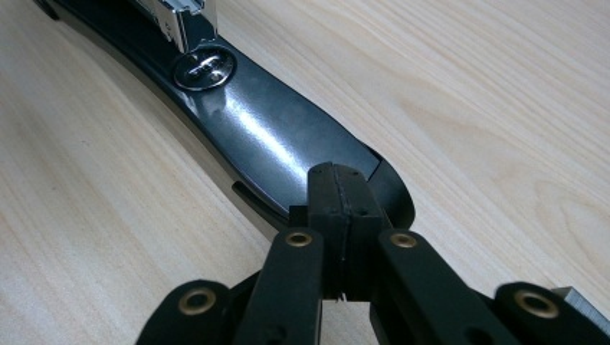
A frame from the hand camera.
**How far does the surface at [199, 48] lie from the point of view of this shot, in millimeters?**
136

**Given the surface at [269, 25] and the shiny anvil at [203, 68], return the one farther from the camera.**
surface at [269, 25]

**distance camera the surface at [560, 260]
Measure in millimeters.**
133

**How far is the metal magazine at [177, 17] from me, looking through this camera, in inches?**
4.6

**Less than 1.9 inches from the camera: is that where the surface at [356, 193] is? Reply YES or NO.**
NO

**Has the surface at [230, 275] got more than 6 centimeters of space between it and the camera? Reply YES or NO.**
YES

